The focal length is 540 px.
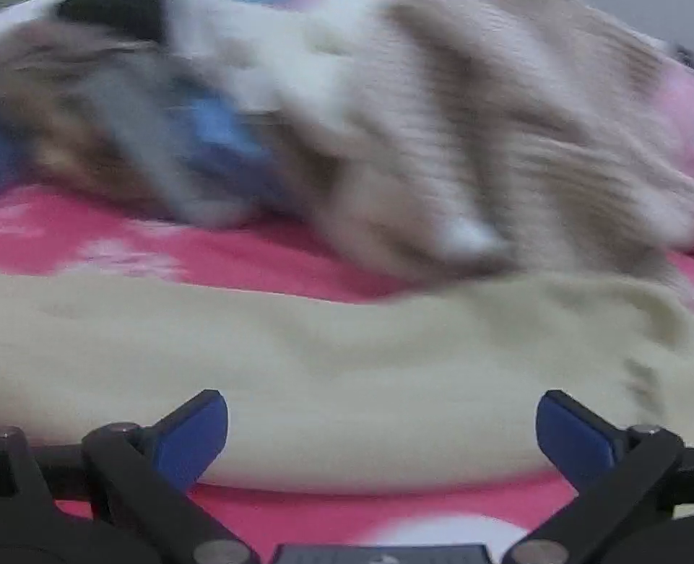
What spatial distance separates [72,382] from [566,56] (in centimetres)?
53.4

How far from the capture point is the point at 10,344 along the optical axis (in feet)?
0.709

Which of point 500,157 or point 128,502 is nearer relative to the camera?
point 128,502

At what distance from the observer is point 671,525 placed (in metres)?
0.058

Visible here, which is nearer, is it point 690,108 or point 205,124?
point 205,124

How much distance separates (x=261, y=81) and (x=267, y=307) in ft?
0.616

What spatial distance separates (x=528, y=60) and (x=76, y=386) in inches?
13.93

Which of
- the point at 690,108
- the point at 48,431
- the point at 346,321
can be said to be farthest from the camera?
the point at 690,108

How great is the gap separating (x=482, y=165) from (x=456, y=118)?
1.81 inches

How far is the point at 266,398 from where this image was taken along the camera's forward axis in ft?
0.823

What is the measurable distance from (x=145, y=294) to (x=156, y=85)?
7.08 inches

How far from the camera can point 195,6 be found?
15.73 inches

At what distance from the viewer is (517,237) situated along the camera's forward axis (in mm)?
354

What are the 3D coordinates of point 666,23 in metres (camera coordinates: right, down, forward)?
(1.459, -1.198, 1.961)

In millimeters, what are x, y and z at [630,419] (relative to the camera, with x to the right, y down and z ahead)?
(170, 84, 287)

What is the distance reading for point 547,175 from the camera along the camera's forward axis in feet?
1.157

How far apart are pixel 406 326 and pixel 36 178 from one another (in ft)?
1.117

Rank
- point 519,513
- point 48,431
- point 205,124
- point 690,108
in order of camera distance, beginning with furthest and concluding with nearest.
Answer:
1. point 690,108
2. point 205,124
3. point 519,513
4. point 48,431

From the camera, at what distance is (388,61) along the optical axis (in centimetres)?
40.4

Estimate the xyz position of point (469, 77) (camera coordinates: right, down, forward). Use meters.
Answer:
(0.094, -0.159, 0.391)

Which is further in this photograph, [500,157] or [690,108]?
[690,108]

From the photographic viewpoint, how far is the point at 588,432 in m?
0.102

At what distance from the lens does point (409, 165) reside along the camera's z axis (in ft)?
1.128
